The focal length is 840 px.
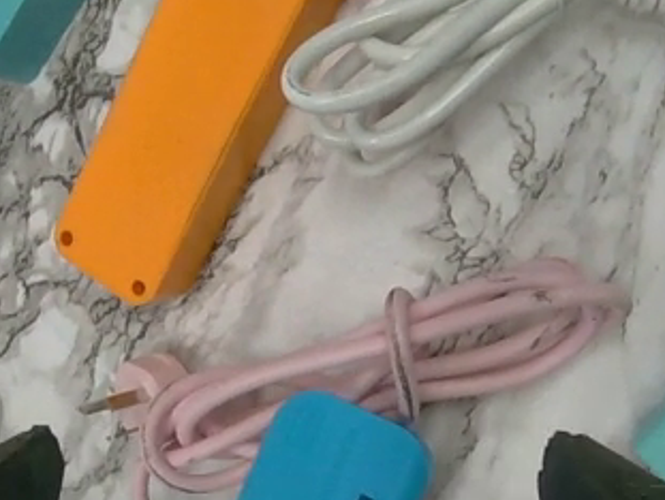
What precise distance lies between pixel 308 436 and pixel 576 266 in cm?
11.1

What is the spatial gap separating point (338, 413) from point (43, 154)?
181mm

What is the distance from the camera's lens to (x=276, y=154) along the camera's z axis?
332 mm

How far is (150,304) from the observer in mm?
351

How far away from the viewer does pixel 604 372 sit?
0.962ft

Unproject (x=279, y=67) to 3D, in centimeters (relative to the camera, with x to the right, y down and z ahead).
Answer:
(-1.9, -6.4, 30.5)

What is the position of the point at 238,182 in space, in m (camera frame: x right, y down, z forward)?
(-0.036, -0.025, 0.328)

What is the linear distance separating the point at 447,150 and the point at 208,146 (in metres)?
0.086

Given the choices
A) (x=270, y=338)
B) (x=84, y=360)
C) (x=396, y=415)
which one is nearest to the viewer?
(x=396, y=415)

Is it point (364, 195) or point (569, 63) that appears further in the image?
point (364, 195)

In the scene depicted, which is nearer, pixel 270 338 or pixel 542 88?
pixel 542 88

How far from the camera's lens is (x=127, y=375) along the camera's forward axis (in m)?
0.331

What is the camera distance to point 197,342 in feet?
1.129

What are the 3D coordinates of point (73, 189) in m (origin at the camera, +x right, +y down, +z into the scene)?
(-0.099, -0.023, 0.326)

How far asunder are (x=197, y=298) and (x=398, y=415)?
4.11 inches

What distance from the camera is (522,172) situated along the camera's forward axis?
0.990ft

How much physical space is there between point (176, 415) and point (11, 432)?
0.115 meters

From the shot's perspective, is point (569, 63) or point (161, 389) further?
point (161, 389)

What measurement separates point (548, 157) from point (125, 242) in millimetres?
158

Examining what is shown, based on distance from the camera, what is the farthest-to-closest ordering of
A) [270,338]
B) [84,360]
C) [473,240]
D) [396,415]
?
[84,360], [270,338], [473,240], [396,415]

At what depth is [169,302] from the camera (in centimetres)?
34.8

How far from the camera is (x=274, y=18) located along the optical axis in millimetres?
297

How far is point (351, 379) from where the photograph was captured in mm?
290
